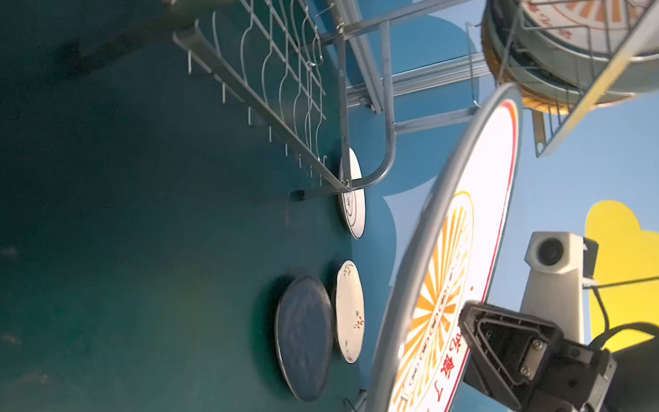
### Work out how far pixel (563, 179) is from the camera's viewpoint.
26 inches

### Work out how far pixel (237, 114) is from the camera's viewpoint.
14 inches

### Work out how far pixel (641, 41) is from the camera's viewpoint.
8 inches

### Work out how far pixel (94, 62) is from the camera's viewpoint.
8 inches

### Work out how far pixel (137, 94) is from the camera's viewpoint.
9 inches

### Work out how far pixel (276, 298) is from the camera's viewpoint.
15 inches

